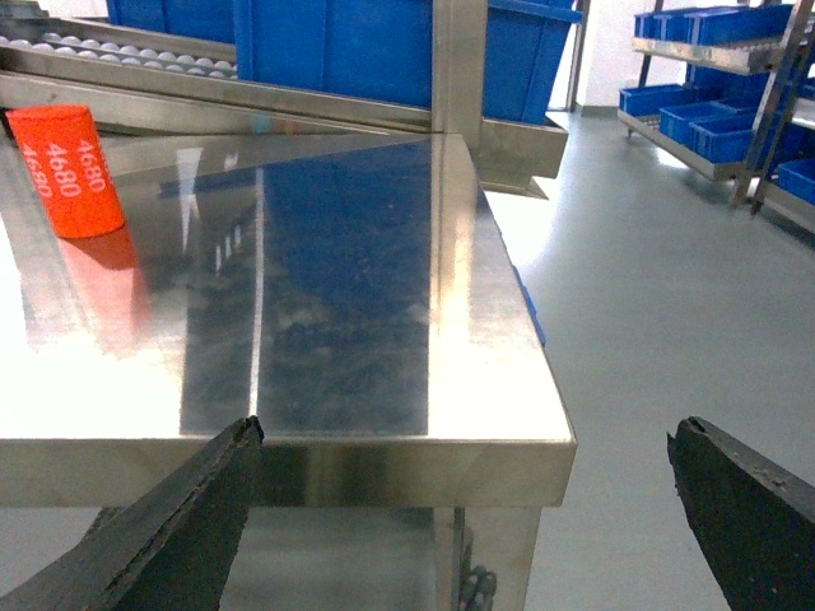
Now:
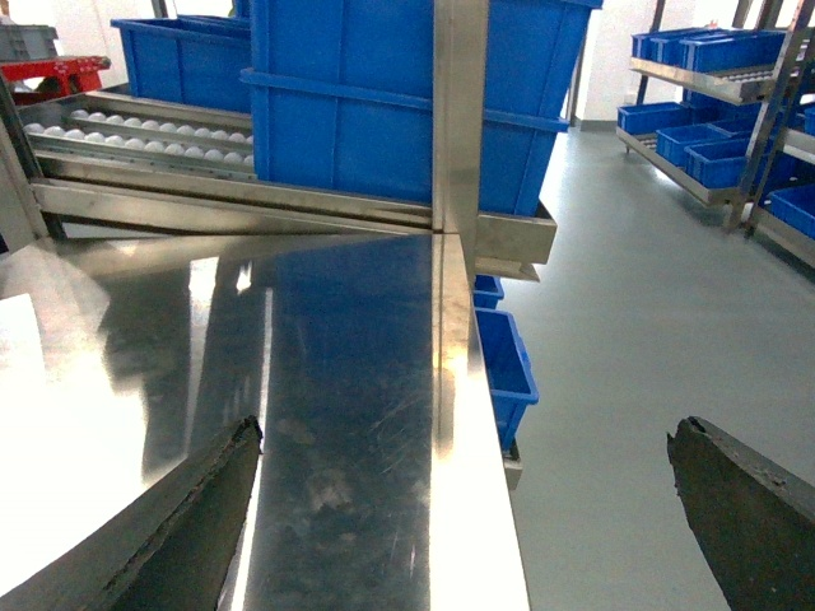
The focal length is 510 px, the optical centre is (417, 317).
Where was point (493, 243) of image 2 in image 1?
[498, 154]
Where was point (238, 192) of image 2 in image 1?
[218, 92]
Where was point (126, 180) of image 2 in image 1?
[94, 75]
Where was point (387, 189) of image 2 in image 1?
[382, 93]
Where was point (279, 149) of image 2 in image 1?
[264, 47]
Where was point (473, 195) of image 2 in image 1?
[476, 89]
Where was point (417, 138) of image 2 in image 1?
[415, 31]
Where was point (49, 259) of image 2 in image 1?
[1, 150]
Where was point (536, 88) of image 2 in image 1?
out of view
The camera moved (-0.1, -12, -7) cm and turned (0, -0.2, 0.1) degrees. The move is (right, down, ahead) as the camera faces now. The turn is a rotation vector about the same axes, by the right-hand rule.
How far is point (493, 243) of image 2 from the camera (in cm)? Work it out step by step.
In image 1: (498, 154)
Lens distortion: small
Corrected for the turn = (498, 154) rotated by (0, 0.2, -0.1) degrees = (500, 154)
Shift in y = 154 - 243 = -89 px
Pixels from centre = 154 - 317 = -163 px
Depth = (focal length · move down - pixels from centre · move ahead) / shift = (510 · (-12) - (-163) · (-7)) / (-89) = (-6120 - 1141) / (-89) = -7261 / (-89) = 81.6 cm
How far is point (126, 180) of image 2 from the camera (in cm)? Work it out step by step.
In image 1: (94, 75)
Lens distortion: small
Corrected for the turn = (94, 75) rotated by (0, 0.2, -0.1) degrees = (96, 76)
Shift in y = 76 - 180 = -104 px
Pixels from centre = 76 - 317 = -241 px
Depth = (focal length · move down - pixels from centre · move ahead) / shift = (510 · (-12) - (-241) · (-7)) / (-104) = (-6120 - 1687) / (-104) = -7807 / (-104) = 75.1 cm
